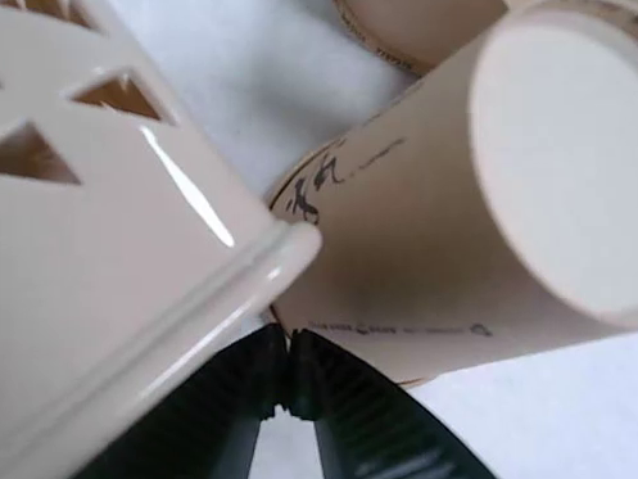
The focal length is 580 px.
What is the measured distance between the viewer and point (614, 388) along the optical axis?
18.2 centimetres

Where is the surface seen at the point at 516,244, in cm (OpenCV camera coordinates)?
(2.1, 0.1, 6.1)

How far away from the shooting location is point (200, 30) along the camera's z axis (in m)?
0.166

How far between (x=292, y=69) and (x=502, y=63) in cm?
11.4

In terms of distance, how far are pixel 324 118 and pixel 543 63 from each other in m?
0.106

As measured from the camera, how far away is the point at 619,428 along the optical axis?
179 mm

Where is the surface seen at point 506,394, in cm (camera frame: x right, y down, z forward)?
(5.6, 4.6, 17.0)

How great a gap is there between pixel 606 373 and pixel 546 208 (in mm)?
144

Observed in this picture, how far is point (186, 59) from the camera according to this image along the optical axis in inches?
6.41

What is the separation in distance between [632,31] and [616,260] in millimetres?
30

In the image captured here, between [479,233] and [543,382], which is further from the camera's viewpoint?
[543,382]

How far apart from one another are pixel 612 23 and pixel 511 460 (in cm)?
13.1

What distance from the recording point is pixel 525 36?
0.068 metres

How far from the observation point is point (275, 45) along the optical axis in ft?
0.565

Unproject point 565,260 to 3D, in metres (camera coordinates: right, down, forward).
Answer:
(0.026, 0.002, 0.062)

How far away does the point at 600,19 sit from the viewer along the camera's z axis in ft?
0.235

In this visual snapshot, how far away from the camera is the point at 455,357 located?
8.6 centimetres

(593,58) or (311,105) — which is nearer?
(593,58)

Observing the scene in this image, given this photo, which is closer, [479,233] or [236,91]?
[479,233]

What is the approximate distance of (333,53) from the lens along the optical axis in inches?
6.96

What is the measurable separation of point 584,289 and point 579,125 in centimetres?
2.0
